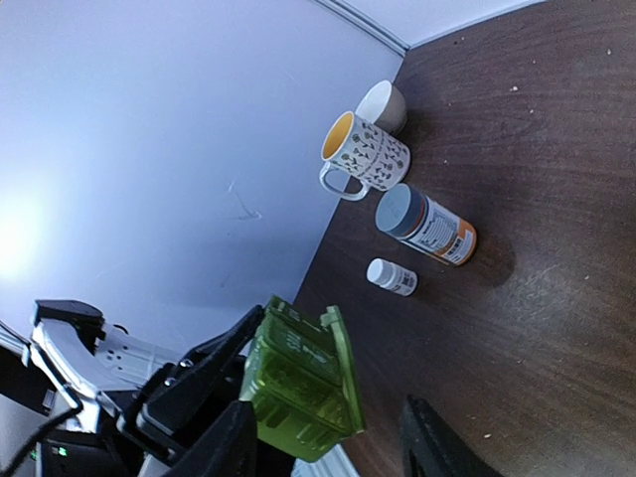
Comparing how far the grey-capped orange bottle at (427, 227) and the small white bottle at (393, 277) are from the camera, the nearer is the grey-capped orange bottle.
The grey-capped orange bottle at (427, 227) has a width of 50 mm.
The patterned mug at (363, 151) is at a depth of 477 mm.
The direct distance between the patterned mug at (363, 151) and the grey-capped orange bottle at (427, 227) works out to 205 mm.
